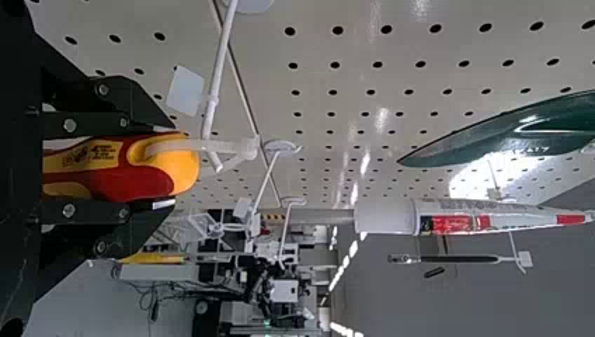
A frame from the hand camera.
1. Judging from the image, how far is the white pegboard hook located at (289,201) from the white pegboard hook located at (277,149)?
17.5 cm.
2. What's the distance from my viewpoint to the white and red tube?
26.5 cm.
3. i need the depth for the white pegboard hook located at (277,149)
32.0 cm.
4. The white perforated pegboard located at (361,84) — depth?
23.0 cm.
